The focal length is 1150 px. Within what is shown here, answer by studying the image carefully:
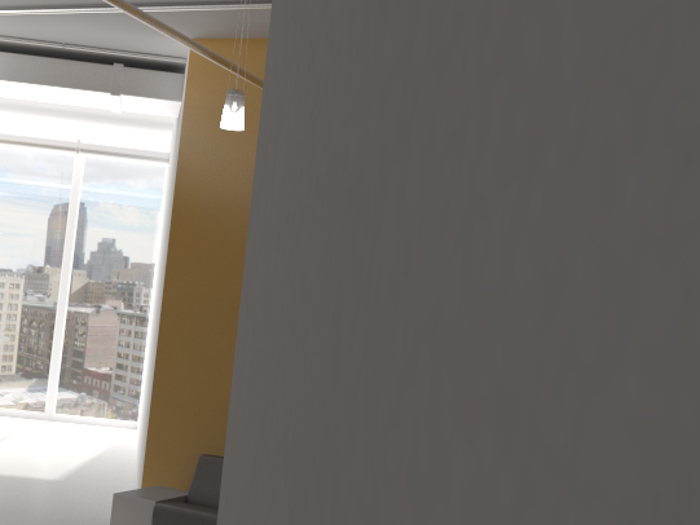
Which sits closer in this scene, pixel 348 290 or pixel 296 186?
pixel 348 290

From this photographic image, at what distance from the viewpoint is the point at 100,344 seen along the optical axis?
18219 millimetres

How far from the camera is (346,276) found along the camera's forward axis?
127 cm

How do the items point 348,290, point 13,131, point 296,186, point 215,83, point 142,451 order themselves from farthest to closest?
point 13,131, point 142,451, point 215,83, point 296,186, point 348,290

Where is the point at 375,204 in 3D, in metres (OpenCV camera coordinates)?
(0.03, -0.06, 1.15)

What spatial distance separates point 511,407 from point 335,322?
62 centimetres

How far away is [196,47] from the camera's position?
7821 mm

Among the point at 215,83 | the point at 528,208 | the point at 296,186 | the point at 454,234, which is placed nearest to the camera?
the point at 528,208

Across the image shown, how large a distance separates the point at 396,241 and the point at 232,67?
753cm

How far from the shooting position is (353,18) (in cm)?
141

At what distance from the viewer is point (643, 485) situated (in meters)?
0.51

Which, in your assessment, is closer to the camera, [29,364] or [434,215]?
[434,215]

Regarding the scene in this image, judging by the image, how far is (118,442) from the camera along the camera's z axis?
638 inches

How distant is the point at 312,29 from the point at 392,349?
909 mm

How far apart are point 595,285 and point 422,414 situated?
1.07 feet

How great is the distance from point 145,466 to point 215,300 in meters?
1.65

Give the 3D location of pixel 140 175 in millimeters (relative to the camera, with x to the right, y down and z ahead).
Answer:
(-3408, -1422, 18431)

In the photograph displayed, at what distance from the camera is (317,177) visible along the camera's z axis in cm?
157

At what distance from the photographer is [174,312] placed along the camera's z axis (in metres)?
10.4

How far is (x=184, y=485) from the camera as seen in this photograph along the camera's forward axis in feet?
33.5

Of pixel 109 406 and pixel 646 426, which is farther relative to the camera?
pixel 109 406

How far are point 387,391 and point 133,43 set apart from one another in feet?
34.2

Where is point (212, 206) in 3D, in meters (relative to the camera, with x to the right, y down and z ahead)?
(-1.25, -0.51, 10.37)
